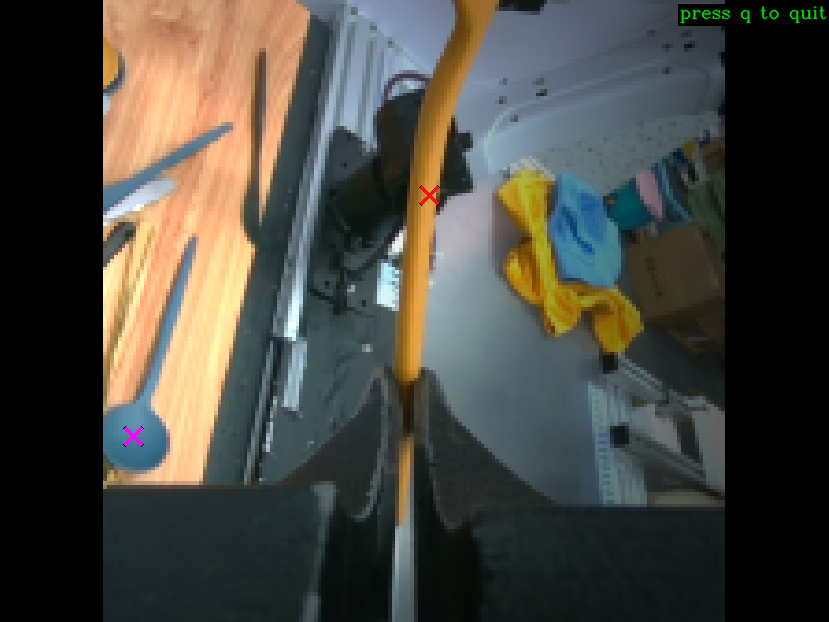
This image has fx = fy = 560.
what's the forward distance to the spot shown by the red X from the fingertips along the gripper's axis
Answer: About 1.4 cm.
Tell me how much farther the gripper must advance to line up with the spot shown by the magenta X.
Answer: Roughly 7.1 cm ahead of the tips.
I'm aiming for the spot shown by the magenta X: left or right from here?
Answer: Left, as far as I can tell.
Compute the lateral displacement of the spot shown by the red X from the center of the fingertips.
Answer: It comes to 0.4 cm right.
